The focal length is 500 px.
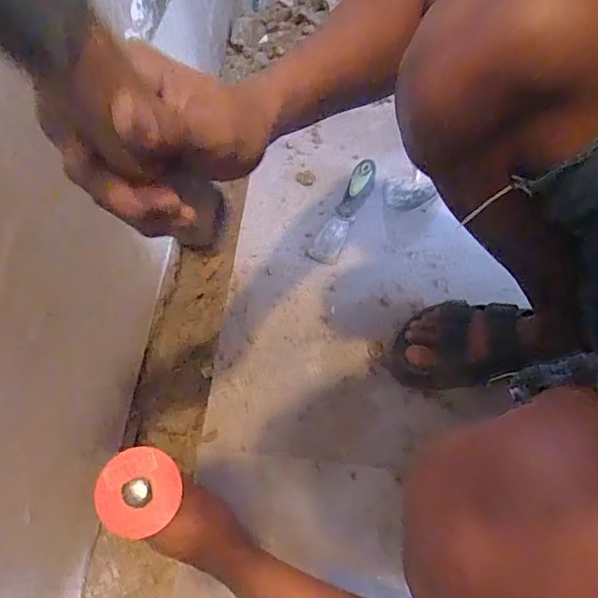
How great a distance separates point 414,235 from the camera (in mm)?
748

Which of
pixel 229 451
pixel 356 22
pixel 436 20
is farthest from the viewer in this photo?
pixel 229 451

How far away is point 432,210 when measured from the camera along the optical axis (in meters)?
0.756

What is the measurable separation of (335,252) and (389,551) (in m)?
0.395

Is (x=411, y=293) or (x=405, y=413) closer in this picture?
(x=405, y=413)

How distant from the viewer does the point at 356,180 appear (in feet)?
2.521

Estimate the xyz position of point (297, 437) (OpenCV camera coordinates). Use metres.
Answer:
(-0.002, 0.172, 0.623)

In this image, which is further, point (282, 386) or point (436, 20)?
point (282, 386)

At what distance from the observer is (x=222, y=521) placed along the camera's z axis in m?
0.469

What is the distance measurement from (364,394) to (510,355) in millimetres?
184

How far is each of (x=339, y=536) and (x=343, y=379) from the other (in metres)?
0.185

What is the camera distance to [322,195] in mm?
788

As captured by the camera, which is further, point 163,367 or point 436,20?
point 163,367

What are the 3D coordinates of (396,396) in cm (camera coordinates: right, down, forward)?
(12.4, 12.4, 64.3)

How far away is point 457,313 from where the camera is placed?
0.655 meters

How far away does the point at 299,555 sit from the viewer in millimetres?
559

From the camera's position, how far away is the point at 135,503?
456mm

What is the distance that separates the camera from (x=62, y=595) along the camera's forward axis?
1.698 feet

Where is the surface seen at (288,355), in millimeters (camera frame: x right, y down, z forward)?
(-14, 75, 669)

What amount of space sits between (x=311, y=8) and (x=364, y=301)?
66.3cm

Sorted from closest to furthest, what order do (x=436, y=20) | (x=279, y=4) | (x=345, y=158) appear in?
(x=436, y=20), (x=345, y=158), (x=279, y=4)

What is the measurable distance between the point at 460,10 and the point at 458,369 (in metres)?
0.437

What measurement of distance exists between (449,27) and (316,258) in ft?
1.532
